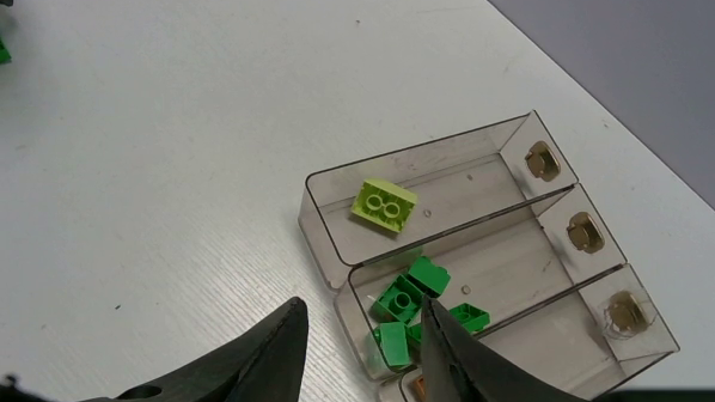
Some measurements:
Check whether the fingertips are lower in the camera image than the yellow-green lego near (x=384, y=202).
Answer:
yes
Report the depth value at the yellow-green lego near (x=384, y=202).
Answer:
15.6 inches
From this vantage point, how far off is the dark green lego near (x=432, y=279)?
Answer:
14.5 inches
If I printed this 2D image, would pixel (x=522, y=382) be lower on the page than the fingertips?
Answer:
yes
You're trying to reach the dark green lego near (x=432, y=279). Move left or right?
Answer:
right
